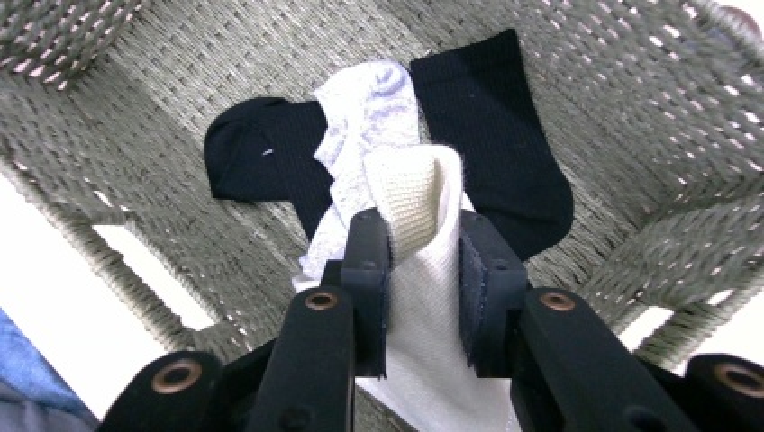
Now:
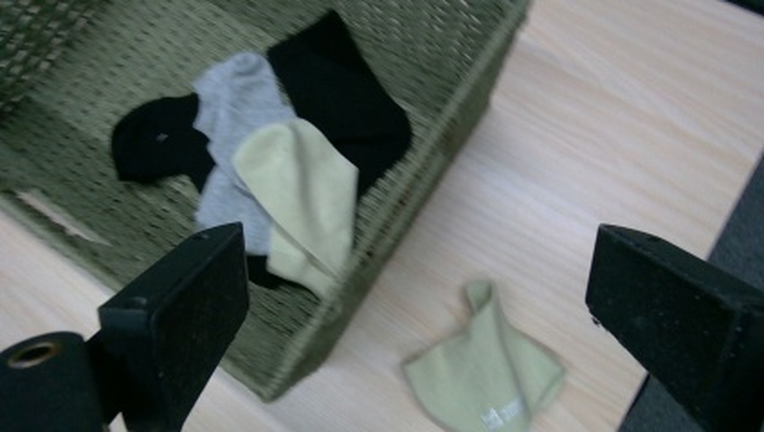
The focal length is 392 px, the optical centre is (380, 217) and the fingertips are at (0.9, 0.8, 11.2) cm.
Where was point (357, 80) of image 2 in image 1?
[522, 131]
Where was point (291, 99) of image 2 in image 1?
[430, 135]
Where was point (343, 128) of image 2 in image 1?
[491, 193]
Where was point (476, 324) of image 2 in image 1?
out of view
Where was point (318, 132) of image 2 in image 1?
[461, 183]
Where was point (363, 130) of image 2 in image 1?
[515, 202]
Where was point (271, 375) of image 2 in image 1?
out of view
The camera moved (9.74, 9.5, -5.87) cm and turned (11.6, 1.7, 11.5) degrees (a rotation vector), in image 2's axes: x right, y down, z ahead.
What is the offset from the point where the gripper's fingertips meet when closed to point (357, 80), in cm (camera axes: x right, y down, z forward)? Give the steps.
Match in image 1: (522, 131)
Lens distortion: small
With the camera's turn undone = (522, 131) rotated by (-11.6, -1.7, -11.5) degrees = (494, 187)
Shift in x = 494 - 357 = 137 px
Pixels from centre = 494 - 380 = 114 px
Depth = (focal length · move right - pixels from centre · move ahead) / shift = (392 · 9.74 - 114 · (-5.87)) / 137 = (3818.08 - (-669.18)) / 137 = 4487.26 / 137 = 32.8 cm
Right of the camera = (x - centre x) · depth / focal length = (357 - 380) · 32.8 / 392 = -1.9 cm
Down from the camera = (y - centre y) · depth / focal length = (80 - 217) · 32.8 / 392 = -11.5 cm
From the fingertips = (right, down, depth) - fingertips = (-1.9, -11.5, 32.8) - (0.9, 0.8, 11.2) = (-2.8, -12.3, 21.6) cm
Would closing now pinch that exact spot? no
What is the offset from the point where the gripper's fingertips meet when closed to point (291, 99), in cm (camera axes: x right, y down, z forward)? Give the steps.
Match in image 1: (430, 135)
Lens distortion: small
With the camera's turn undone = (430, 135) rotated by (-11.6, -1.7, -11.5) degrees = (408, 208)
Shift in x = 408 - 291 = 117 px
Pixels from centre = 408 - 380 = 28 px
Depth = (focal length · move right - pixels from centre · move ahead) / shift = (392 · 9.74 - 28 · (-5.87)) / 117 = (3818.08 - (-164.36)) / 117 = 3982.44 / 117 = 34.0 cm
Right of the camera = (x - centre x) · depth / focal length = (291 - 380) · 34.0 / 392 = -7.7 cm
Down from the camera = (y - centre y) · depth / focal length = (99 - 217) · 34.0 / 392 = -10.2 cm
From the fingertips = (right, down, depth) - fingertips = (-7.7, -10.2, 34.0) - (0.9, 0.8, 11.2) = (-8.6, -11.0, 22.8) cm
Would closing now pinch that exact spot? no
